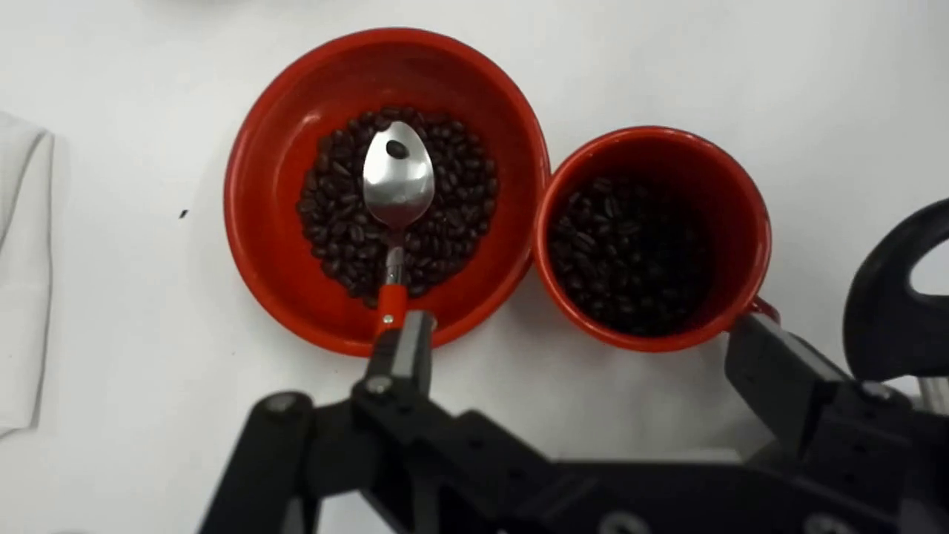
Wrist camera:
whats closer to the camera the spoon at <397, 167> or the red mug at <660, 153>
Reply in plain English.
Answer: In this photo, of the spoon at <397, 167> and the red mug at <660, 153>, the one closer to the camera is the red mug.
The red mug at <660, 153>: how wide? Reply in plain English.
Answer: The span of the red mug at <660, 153> from edge to edge is 89 mm.
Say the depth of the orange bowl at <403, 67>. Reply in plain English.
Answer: Relative to the camera, the orange bowl at <403, 67> sits at a depth of 287 mm.
